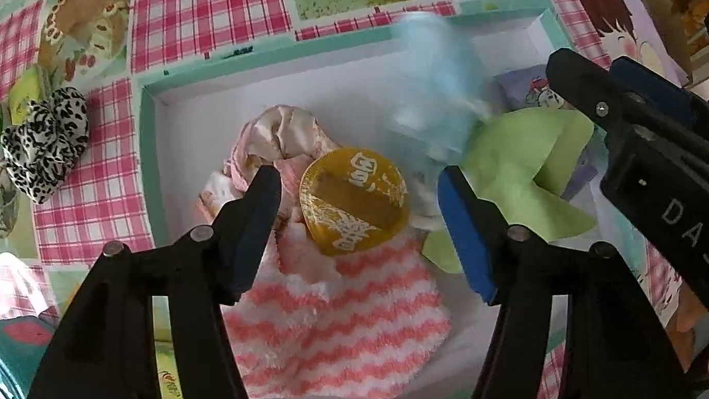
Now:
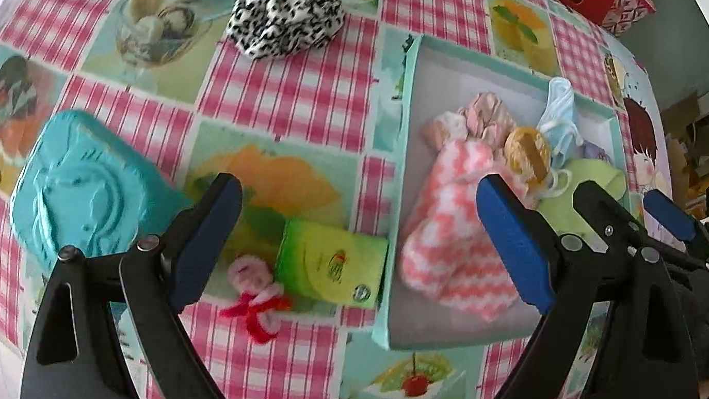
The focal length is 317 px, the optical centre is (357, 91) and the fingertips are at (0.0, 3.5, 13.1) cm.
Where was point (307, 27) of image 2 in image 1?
[47, 155]
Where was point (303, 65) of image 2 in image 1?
[80, 180]
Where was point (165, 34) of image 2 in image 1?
[4, 198]
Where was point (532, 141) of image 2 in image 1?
[342, 180]
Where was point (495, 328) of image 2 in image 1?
out of view
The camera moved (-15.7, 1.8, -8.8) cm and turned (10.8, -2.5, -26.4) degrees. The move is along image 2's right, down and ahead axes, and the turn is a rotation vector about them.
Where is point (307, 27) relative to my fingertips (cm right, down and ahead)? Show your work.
In image 1: (47, 155)
Lens distortion: too large to triangulate
Depth ~ 21.9 cm
Right of the camera = (x - centre x) * depth / focal length = (307 - 357) * 21.9 / 317 = -3.5 cm
Down from the camera = (y - centre y) * depth / focal length = (27 - 91) * 21.9 / 317 = -4.4 cm
From the fingertips = (right, down, depth) - fingertips = (-3.5, -4.4, 21.9) - (0.0, 3.5, 13.1) = (-3.5, -7.9, 8.8) cm
Is that point where the fingertips would close? no
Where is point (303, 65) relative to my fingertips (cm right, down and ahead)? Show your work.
In image 1: (80, 180)
Lens distortion: too large to triangulate
Depth ~ 24.0 cm
Right of the camera = (x - centre x) * depth / focal length = (303 - 357) * 24.0 / 317 = -4.1 cm
Down from the camera = (y - centre y) * depth / focal length = (65 - 91) * 24.0 / 317 = -2.0 cm
From the fingertips = (right, down, depth) - fingertips = (-4.1, -2.0, 24.0) - (0.0, 3.5, 13.1) = (-4.1, -5.5, 10.9) cm
Is that point where the fingertips would close? no
